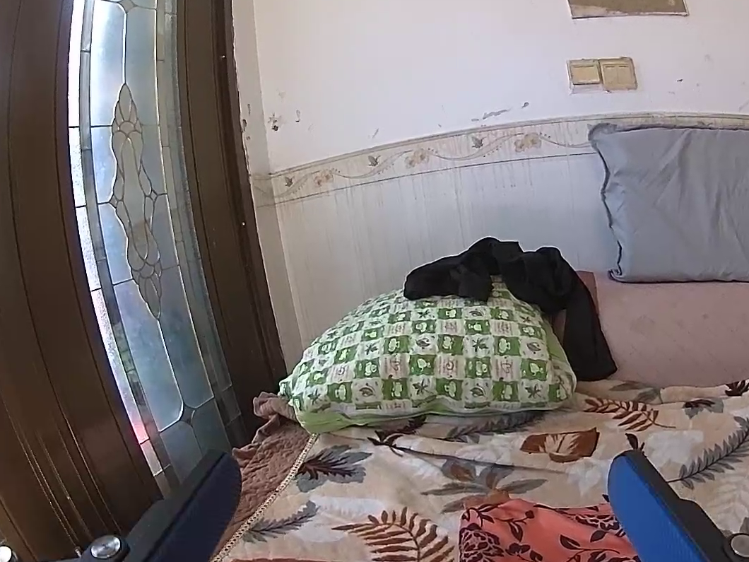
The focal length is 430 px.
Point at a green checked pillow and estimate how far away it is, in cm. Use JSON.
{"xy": [397, 357], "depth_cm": 74.3}
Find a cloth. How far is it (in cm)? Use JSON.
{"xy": [538, 278], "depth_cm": 84.6}
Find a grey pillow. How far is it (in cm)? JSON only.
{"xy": [699, 204], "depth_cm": 78.5}
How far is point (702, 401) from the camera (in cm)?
68.7
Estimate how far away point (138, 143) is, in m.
0.82
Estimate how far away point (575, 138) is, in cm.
95.1
